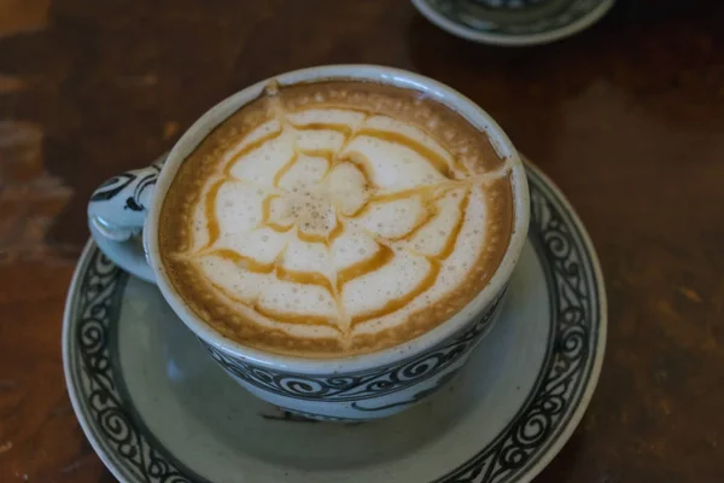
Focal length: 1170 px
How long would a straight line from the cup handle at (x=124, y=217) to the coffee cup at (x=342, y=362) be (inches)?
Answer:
3.2 in
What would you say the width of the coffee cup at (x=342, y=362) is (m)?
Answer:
0.105 m
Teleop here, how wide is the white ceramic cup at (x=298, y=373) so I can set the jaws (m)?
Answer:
0.104 m
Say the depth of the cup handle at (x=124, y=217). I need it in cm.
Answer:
32.0 cm
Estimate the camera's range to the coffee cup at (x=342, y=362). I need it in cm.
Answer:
27.7 cm
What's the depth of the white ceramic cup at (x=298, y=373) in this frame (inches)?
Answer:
11.0 in
